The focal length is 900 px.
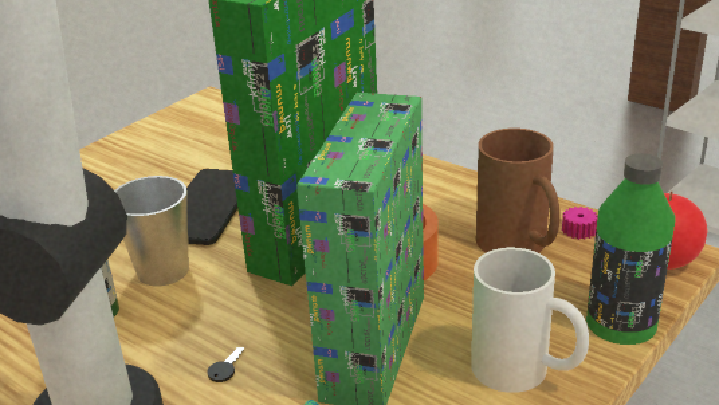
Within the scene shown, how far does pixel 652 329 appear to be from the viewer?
2.678 ft

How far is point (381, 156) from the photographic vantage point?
68.7cm

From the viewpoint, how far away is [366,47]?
94.0cm

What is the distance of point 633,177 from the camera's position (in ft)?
2.458

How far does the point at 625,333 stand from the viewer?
0.809 meters

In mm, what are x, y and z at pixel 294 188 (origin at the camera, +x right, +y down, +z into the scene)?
(-63, -14, 876)

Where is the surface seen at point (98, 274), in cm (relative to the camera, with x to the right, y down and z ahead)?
(-19.3, 5.3, 66.4)

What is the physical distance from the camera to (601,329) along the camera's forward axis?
0.821m

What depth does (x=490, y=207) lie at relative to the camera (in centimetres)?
91.7

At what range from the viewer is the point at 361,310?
2.307 feet

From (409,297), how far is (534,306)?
0.131 m

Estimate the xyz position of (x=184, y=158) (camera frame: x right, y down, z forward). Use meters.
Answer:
(-0.226, -0.056, 1.163)

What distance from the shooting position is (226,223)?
1014 millimetres
